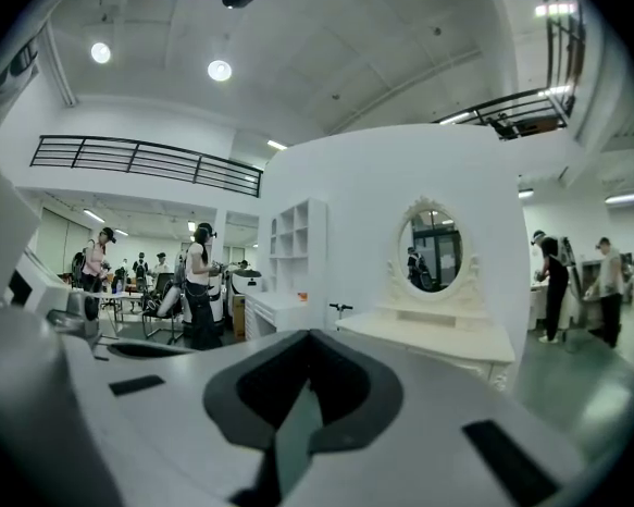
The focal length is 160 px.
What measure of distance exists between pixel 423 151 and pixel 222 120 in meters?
4.70

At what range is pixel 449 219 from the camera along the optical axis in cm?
92.3

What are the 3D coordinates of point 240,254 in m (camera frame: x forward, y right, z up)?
(5.483, -2.693, -0.031)

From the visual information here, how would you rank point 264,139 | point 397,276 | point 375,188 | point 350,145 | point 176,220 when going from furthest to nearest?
point 264,139
point 176,220
point 350,145
point 375,188
point 397,276

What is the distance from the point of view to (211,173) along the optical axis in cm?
298.4

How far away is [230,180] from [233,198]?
499mm

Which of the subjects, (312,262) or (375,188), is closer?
(375,188)

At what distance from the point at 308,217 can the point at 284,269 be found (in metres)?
0.84

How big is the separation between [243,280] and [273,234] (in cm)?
97.4

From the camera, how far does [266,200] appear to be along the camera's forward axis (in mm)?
3167

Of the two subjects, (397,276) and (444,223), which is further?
(397,276)

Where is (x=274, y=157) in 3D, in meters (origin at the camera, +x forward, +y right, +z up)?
(3.238, -0.930, 2.131)

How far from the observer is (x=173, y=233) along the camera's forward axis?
392.0cm

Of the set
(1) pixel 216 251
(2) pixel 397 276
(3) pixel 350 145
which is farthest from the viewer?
(1) pixel 216 251

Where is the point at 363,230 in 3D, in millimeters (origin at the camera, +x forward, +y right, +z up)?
(1448, 423, 210)

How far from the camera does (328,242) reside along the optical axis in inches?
69.96

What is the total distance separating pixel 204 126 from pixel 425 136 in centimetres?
467.9

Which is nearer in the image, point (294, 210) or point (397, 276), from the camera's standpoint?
point (397, 276)

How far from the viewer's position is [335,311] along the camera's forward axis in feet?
5.27

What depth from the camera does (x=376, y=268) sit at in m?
1.31

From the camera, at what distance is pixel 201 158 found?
2.83 meters

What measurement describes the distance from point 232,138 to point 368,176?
396.6cm

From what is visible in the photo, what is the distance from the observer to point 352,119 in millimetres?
4268
